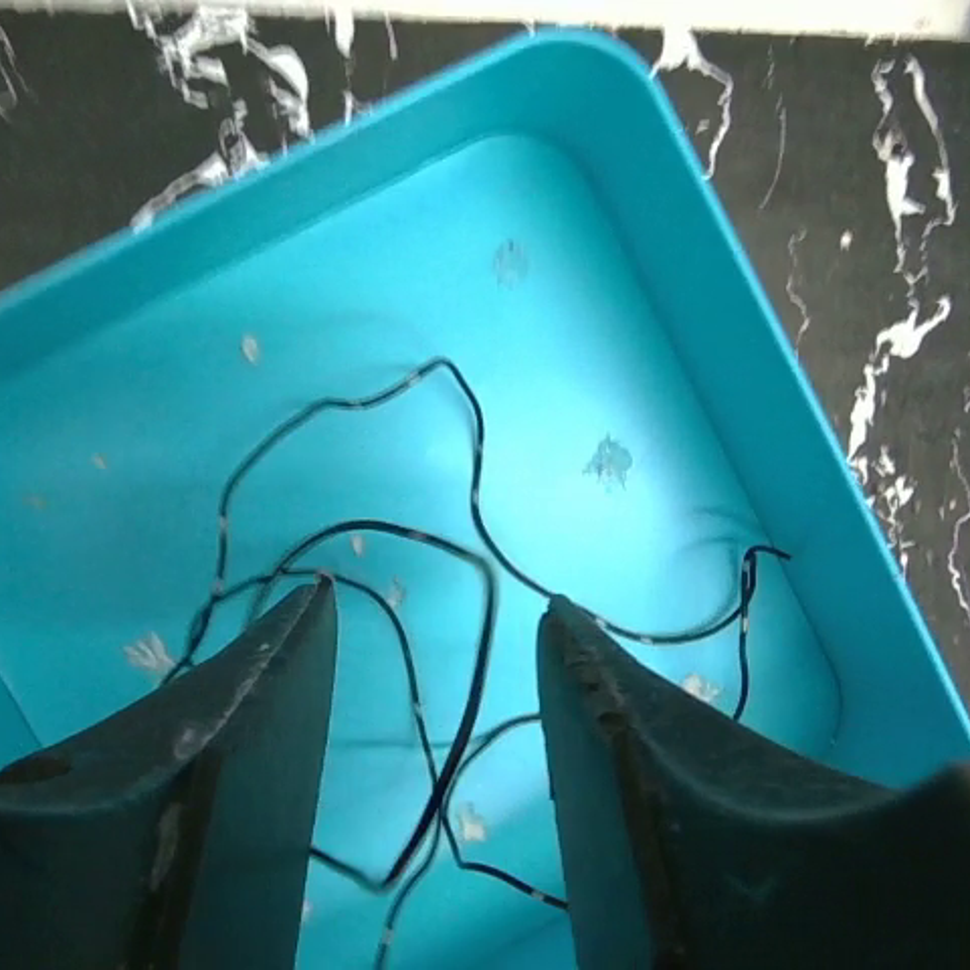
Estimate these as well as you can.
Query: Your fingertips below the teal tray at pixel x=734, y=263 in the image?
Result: yes
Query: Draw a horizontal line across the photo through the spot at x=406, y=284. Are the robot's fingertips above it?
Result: no
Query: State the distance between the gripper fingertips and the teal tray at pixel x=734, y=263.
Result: 85 millimetres
